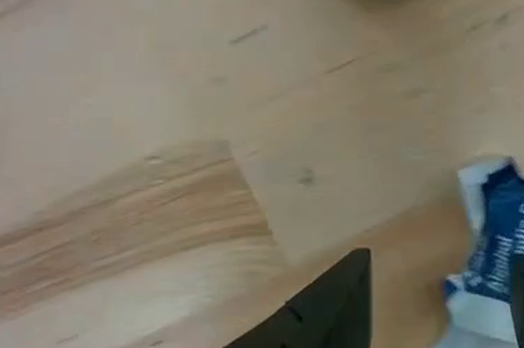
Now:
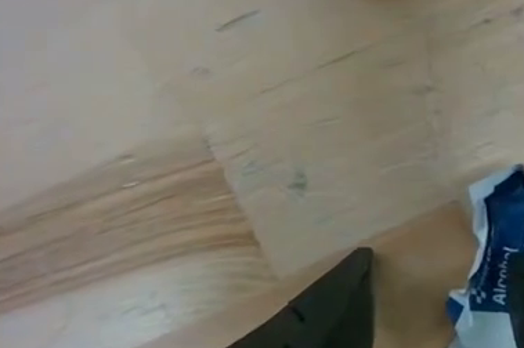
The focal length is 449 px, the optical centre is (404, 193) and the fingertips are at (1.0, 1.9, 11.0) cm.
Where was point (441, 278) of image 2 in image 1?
[438, 262]
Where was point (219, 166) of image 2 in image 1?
[235, 164]
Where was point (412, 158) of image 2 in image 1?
[408, 154]
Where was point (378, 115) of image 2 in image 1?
[376, 116]
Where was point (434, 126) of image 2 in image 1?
[428, 125]
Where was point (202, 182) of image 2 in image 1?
[221, 179]
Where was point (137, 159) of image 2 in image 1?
[162, 160]
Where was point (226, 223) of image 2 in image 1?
[243, 214]
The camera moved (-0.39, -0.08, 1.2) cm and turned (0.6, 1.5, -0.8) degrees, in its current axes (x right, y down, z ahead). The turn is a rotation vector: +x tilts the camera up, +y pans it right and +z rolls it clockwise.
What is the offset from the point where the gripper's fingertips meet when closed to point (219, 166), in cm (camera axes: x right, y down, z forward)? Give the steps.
In image 1: (235, 164)
Lens distortion: small
Corrected for the turn = (235, 164) rotated by (-0.6, -1.5, 0.8) degrees = (222, 166)
Parallax in x = 222 - 219 = 3 px, too small to triangulate
Estimated depth ≈ 10.7 cm
Right of the camera = (x - centre x) × depth / focal length = (219 - 404) × 10.7 / 449 = -4.4 cm
Down from the camera = (y - centre y) × depth / focal length = (166 - 193) × 10.7 / 449 = -0.6 cm
Offset = (right, down, depth) - fingertips = (-4.4, -0.6, 10.7) - (1.0, 1.9, 11.0) = (-5.4, -2.5, -0.3) cm
Between the fingers? no
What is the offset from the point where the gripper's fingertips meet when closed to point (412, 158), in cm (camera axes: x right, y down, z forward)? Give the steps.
In image 1: (408, 154)
Lens distortion: small
Corrected for the turn = (408, 154) rotated by (-0.6, -1.5, 0.8) degrees = (397, 159)
Parallax in x = 397 - 412 = -15 px
Pixels from centre = 397 - 404 = -7 px
Depth = (focal length × move right - pixels from centre × move ahead) / parallax = (449 × (-0.39) - (-7) × 1.2) / (-15) = (-175.11 - (-8.4)) / (-15) = -166.71 / (-15) = 11.1 cm
Right of the camera = (x - centre x) × depth / focal length = (412 - 404) × 11.1 / 449 = 0.2 cm
Down from the camera = (y - centre y) × depth / focal length = (158 - 193) × 11.1 / 449 = -0.9 cm
Offset = (right, down, depth) - fingertips = (0.2, -0.9, 11.1) - (1.0, 1.9, 11.0) = (-0.8, -2.8, 0.1) cm
Between the fingers? no
